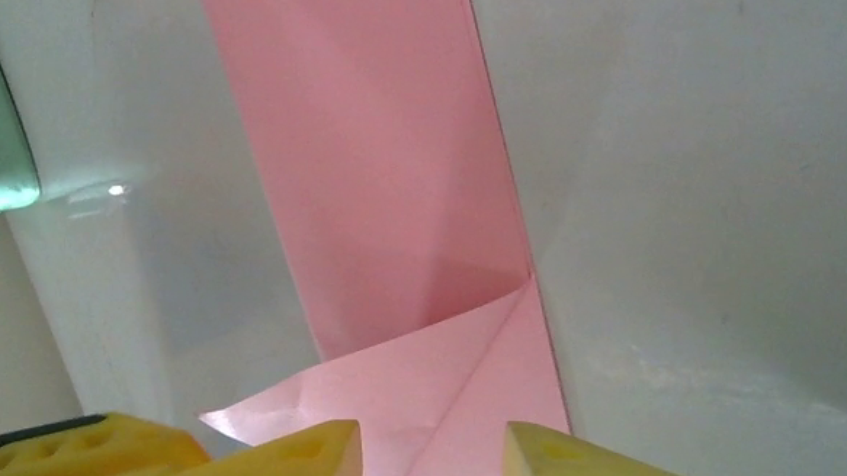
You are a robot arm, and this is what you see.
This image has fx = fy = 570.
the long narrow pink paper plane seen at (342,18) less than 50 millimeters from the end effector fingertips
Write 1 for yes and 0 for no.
0

